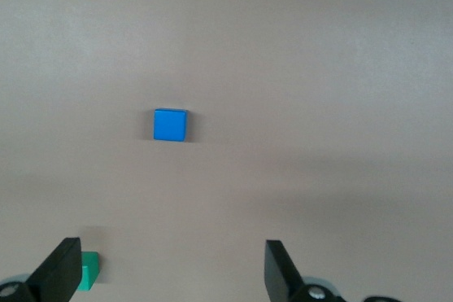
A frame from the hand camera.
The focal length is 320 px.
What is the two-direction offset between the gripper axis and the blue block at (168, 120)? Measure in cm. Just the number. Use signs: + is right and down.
(-3.2, -4.0)
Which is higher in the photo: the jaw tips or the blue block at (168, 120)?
the blue block at (168, 120)
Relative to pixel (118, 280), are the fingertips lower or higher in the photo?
higher
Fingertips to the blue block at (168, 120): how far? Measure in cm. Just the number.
36.4
